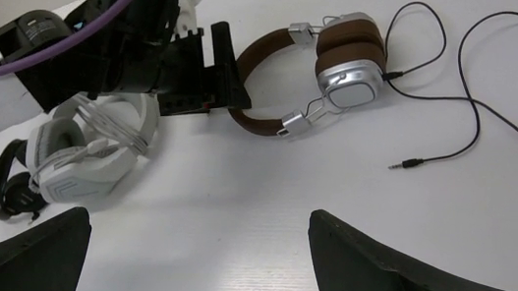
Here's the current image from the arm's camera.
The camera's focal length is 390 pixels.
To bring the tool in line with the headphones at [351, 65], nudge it right.
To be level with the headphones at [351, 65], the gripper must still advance 10.8 in.
